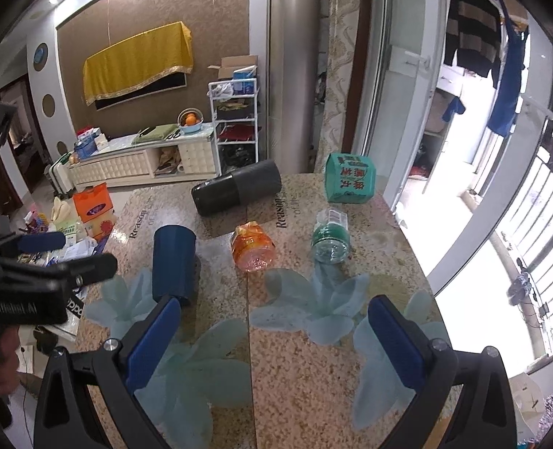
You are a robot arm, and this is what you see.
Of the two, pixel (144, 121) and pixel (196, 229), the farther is pixel (144, 121).
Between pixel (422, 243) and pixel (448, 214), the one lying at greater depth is pixel (448, 214).
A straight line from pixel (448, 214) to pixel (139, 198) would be 2.26m long.
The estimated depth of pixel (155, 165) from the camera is 1.75m.
